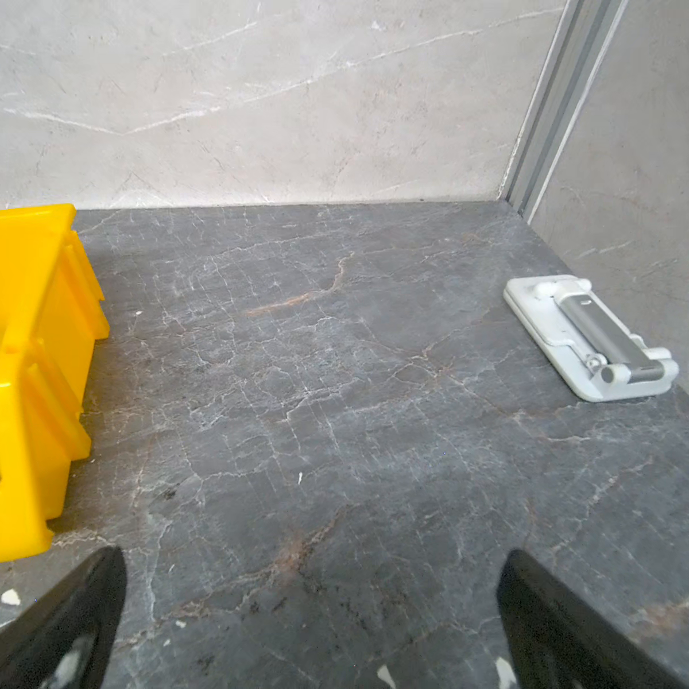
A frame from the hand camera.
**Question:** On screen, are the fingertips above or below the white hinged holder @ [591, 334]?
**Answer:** Below.

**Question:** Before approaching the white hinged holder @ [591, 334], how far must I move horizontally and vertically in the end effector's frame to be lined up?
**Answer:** Right 7.1 inches, then down 1.0 inches.

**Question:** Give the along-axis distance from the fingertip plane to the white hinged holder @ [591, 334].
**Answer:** 7.0 inches.

